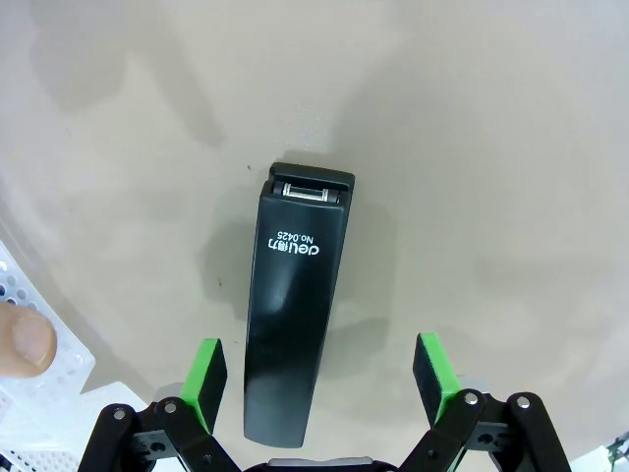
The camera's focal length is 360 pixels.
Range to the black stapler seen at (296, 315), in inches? 4.6
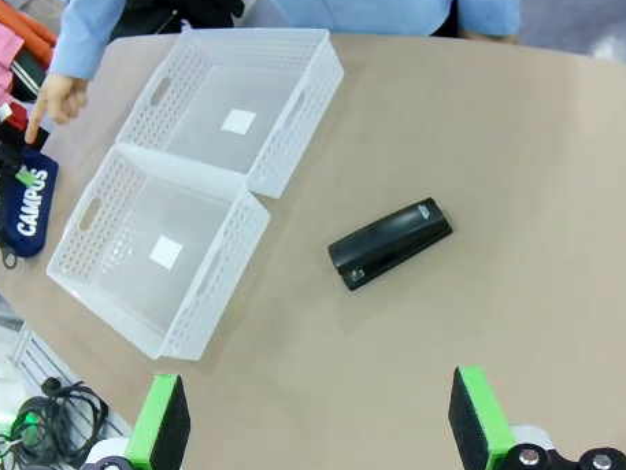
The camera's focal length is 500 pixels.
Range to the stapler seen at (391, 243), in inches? 18.0
